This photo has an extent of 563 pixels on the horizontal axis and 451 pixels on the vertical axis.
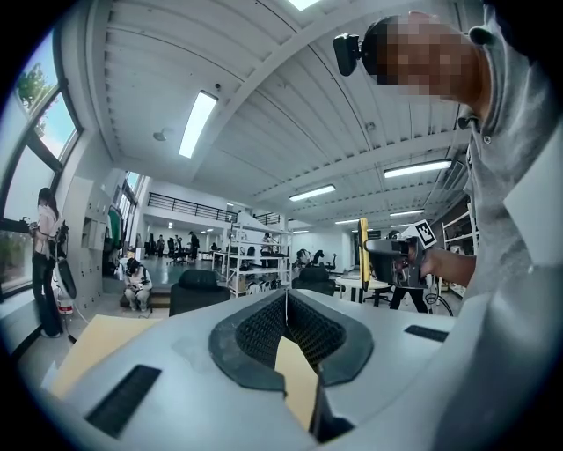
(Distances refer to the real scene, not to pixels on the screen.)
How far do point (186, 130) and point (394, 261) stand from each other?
2105mm

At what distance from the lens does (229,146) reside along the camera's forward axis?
1.99 meters

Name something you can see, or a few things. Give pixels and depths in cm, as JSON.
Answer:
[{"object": "knife", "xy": [362, 250], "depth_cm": 27.2}]

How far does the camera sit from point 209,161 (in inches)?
92.34

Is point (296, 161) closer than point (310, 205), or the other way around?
point (296, 161)

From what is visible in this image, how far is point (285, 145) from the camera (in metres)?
2.02

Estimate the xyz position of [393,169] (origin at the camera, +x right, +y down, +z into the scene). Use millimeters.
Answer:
(1827, -935, 1798)

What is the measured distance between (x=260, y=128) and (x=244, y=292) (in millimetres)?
3497

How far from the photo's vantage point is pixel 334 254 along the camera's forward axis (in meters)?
4.84

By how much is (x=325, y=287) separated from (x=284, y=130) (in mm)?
2178

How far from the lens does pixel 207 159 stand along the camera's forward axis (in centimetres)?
228.3

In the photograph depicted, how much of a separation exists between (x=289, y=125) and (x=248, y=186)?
2.12 metres

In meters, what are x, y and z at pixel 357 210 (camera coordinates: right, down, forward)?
(2.737, -0.554, 4.713)

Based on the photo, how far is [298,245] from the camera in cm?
519.2

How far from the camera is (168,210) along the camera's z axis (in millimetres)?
4758

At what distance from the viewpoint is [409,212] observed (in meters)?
3.97

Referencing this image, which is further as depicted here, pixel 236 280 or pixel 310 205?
pixel 310 205
